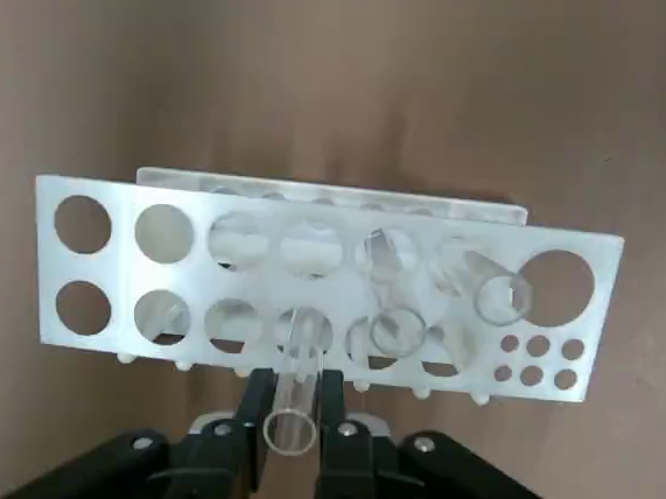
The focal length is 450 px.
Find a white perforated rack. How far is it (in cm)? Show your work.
Position in the image: (233, 247)
Edges: (39, 256), (604, 315)
Apparent size = sqrt((604 - 39)^2 + (315 - 256)^2) = 568 px
Actual size: about 21.9 cm
Distance from the camera = focal length * actual size / apparent size = 450 * 21.9 / 568 = 17.4 cm
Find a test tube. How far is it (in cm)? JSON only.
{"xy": [291, 433], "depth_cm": 13.0}
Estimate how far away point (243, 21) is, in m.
0.24
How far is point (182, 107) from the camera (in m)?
0.25
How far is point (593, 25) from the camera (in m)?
0.23
